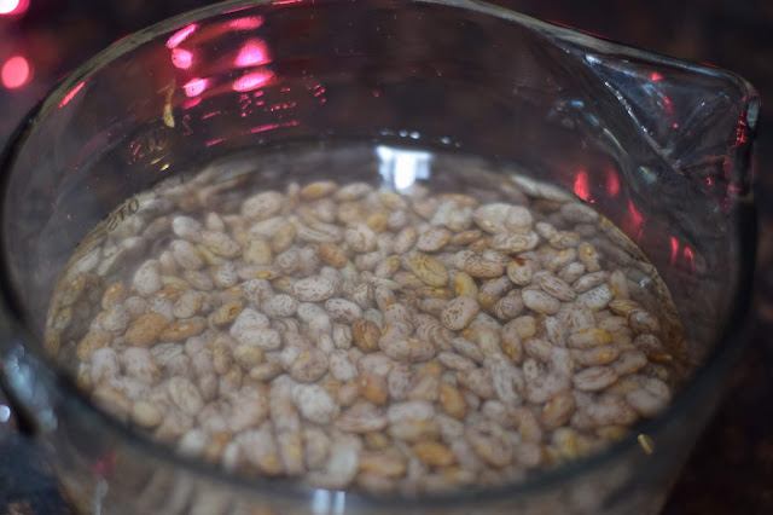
does the camera sit more than 0.19 m from the dry bean @ (594, 378)

Yes

Measure the straight-line distance from the dry bean @ (594, 378) to the bean pile @ (370, 331).

0.060 m

Tell me the distance from the viewpoint to the bean pile.

0.340 m

How long would a straight line from pixel (394, 271) to pixel (484, 389) be?

0.054 m

Checking: how far is pixel (492, 233) from my camera right now?

0.376 m

how far away is pixel (492, 233) from pixel (391, 385)

0.071 m

